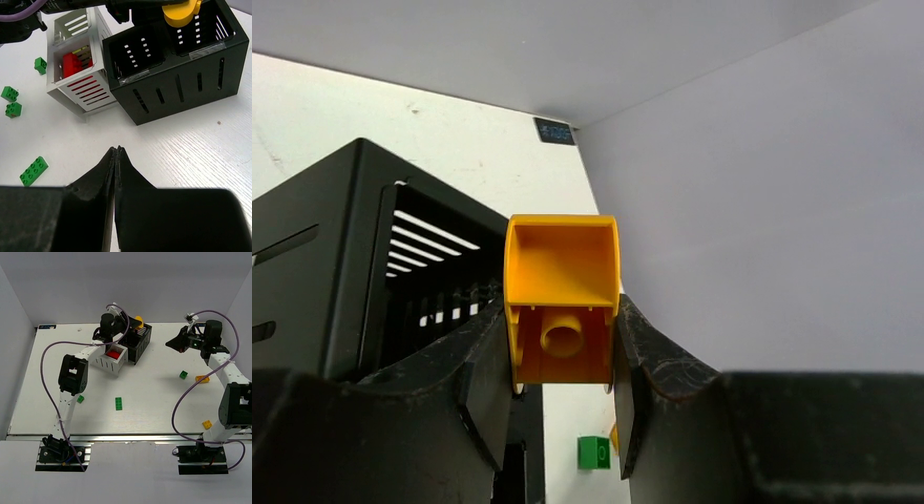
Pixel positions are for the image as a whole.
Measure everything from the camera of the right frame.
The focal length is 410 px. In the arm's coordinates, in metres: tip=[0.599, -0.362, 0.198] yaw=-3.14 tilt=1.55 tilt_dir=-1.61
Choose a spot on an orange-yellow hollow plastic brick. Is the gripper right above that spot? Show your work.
Orange-yellow hollow plastic brick: at (563, 275)
Where the gripper would land: (296, 382)
Gap right in the image ~ -0.023 m (measured in the arm's xy plane; from this camera angle, the point appears right of the landing spot)
Gap up in the image ~ -0.006 m (measured in the arm's xy plane; from this camera angle, the point appears above the landing spot)
Image right, in the arm's axes = (cos(yaw), sin(yaw)) = (cos(-3.14), sin(-3.14)) = (-1.000, -0.002)
Image up, in the arm's axes = (-sin(yaw), cos(yaw)) = (0.002, -1.000)
Move = gap right * image right + gap up * image up = -0.023 * (-1.000, -0.002) + (-0.006) * (0.002, -1.000) = (0.023, 0.006) m
New position = tip + move = (0.599, -0.362) + (0.023, 0.006) = (0.622, -0.356) m
Distance to move = sqrt(0.023**2 + 0.006**2) = 0.024 m
Lined up (within 0.02 m)? 0.024 >= 0.02, so no
